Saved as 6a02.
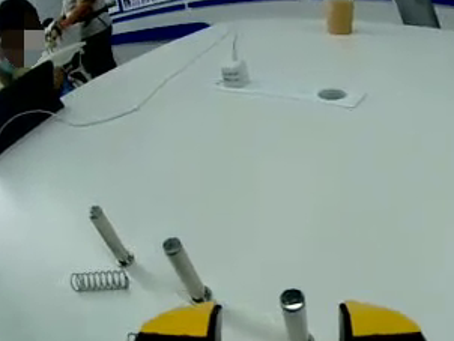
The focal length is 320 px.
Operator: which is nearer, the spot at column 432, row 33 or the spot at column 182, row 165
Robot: The spot at column 182, row 165.
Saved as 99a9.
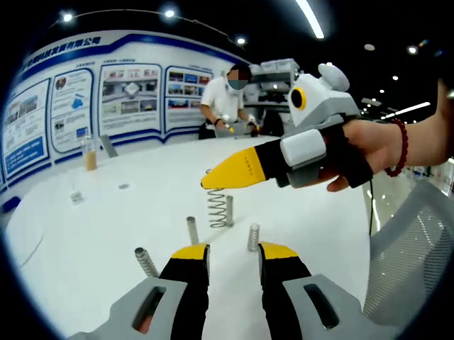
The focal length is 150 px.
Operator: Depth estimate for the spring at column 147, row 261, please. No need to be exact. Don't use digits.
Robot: One hundred twenty-seven millimetres.
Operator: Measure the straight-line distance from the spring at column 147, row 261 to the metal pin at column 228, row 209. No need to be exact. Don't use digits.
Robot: One hundred fifty-three millimetres.
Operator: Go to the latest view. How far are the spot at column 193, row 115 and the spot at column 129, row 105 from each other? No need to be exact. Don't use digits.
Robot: One thousand one hundred twenty-nine millimetres.
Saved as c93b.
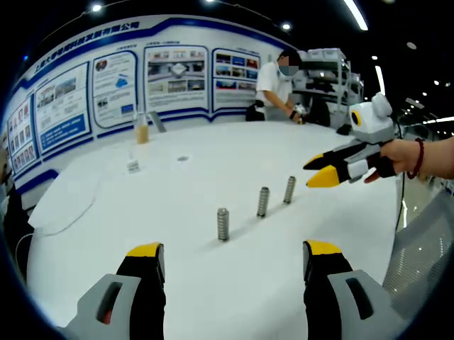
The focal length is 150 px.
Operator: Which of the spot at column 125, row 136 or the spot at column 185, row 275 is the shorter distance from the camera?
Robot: The spot at column 185, row 275.
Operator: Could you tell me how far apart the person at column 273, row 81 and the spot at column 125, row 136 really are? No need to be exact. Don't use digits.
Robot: One thousand nine hundred seventy-five millimetres.
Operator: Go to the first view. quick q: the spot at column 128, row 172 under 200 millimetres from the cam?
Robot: No.
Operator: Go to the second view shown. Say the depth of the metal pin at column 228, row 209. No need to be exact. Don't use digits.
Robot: Two hundred forty-five millimetres.
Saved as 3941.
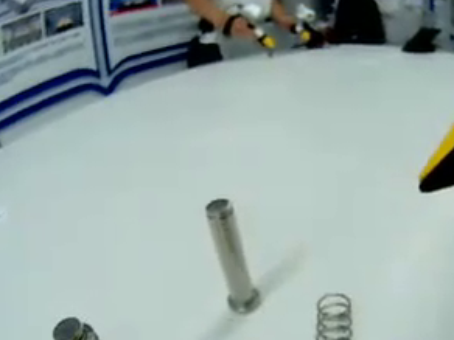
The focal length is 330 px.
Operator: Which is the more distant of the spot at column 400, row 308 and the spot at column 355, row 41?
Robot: The spot at column 355, row 41.
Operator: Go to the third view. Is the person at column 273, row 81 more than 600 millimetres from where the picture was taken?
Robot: Yes.
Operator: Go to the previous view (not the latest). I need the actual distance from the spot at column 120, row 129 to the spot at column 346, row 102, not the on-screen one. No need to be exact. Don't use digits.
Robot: Four thousand ten millimetres.
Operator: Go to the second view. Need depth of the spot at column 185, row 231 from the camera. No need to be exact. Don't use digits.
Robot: Two hundred forty millimetres.
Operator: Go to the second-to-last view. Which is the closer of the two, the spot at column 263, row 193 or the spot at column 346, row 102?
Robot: The spot at column 263, row 193.
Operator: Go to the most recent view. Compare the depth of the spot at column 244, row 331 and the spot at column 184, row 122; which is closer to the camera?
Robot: The spot at column 244, row 331.
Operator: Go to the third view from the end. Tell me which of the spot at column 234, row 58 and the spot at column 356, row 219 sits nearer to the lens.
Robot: The spot at column 356, row 219.
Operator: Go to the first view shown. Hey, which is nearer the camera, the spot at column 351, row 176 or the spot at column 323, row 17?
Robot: The spot at column 351, row 176.
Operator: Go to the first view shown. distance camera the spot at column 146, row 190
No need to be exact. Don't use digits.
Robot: Three hundred thirty-four millimetres.
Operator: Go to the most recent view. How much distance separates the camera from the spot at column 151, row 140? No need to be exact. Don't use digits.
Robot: Four hundred forty-nine millimetres.
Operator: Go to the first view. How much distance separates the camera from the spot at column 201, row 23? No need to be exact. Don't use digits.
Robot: Two thousand seven hundred sixty-seven millimetres.
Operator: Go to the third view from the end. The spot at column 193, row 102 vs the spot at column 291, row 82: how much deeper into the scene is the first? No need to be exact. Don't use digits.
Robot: Five hundred forty millimetres.
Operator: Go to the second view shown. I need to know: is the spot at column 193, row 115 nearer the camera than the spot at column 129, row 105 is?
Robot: No.
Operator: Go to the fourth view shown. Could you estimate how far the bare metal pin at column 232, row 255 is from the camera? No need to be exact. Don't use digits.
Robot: One hundred forty-one millimetres.
